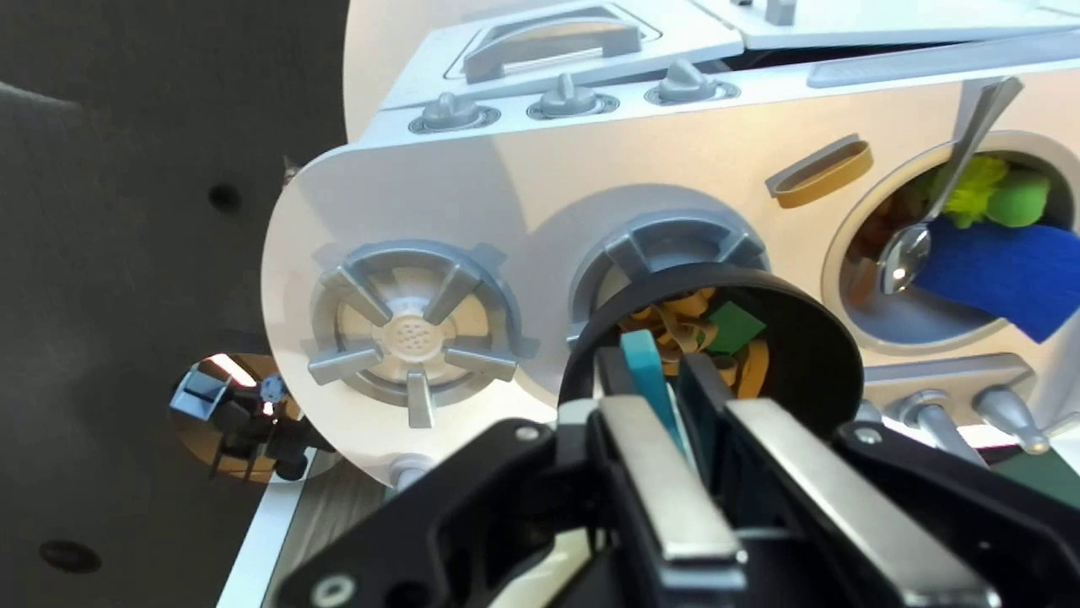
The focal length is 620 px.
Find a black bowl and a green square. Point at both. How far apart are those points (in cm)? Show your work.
Black bowl: at (810, 364), depth ≈ 36.6 cm
Green square: at (734, 328), depth ≈ 37.3 cm
Difference in the image plane ≈ 4.8 cm
Depth difference = 37.3 - 36.6 = 0.7 cm
Straight-line distance = sqrt(difference in the image plane^2 + depth difference^2) = sqrt(4.8^2 + 0.7^2) = 4.9 cm
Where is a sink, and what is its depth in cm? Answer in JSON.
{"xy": [907, 324], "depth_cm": 44.8}
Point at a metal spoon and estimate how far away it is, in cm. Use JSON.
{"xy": [958, 168], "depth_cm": 36.5}
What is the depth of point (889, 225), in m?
0.42
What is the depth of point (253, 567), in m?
1.61
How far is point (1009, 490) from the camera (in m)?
0.11
